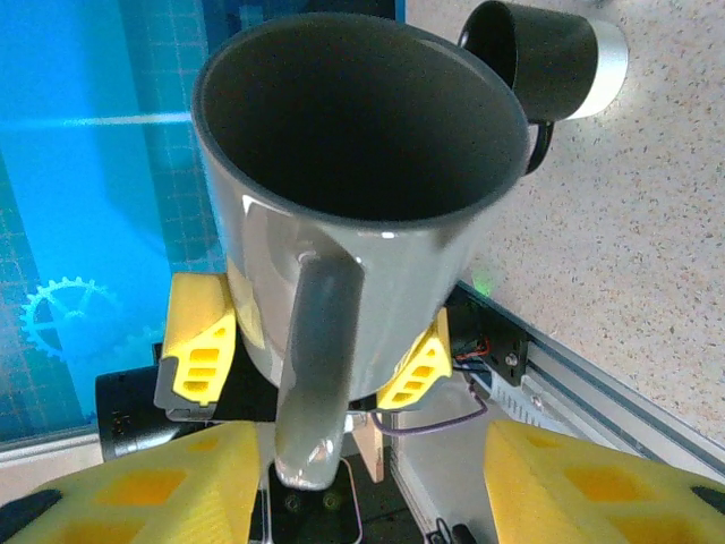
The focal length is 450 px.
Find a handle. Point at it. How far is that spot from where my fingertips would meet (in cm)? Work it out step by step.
Where the fingertips would meet: at (370, 441), depth ≈ 9.3 cm
Handle: at (313, 399), depth ≈ 8.1 cm
Ahead = object depth - fingertip depth = 8.1 - 9.3 = -1.2 cm
Right of the fingertips ≈ -1.1 cm
Down from the fingertips ≈ -1.2 cm
Total distance = sqrt(ahead^2 + right^2 + down^2) = sqrt((-1.2)^2 + (-1.1)^2 + (-1.2)^2) = 2.0 cm
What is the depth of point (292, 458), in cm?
8.2
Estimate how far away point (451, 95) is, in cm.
13.0
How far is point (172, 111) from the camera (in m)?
0.667
